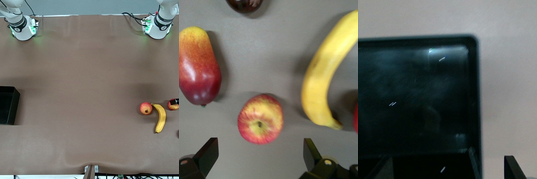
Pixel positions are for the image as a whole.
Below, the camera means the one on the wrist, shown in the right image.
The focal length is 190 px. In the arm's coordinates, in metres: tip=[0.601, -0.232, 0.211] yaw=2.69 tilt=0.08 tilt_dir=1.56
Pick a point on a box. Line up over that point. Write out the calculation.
Box: pixel (401, 105)
Spot straight below the gripper: (451, 100)
Offset right in the image ≈ -0.099 m
Offset up in the image ≈ -0.007 m
Image right, in the arm's axes = (cos(yaw), sin(yaw)) = (cos(2.69), sin(2.69)) = (-0.900, 0.436)
Image up, in the arm's axes = (-sin(yaw), cos(yaw)) = (-0.436, -0.900)
Move = offset right × image right + offset up × image up = -0.099 × (-0.900, 0.436) + (-0.007) × (-0.436, -0.900) = (0.092, -0.037) m
Target = tip + move = (0.601, -0.232) + (0.092, -0.037) = (0.693, -0.269) m
Length of the move = √(0.092² + (-0.037)²) = 0.099 m
Already lined up (within 0.02 m)? 0.099 ≥ 0.02, so no
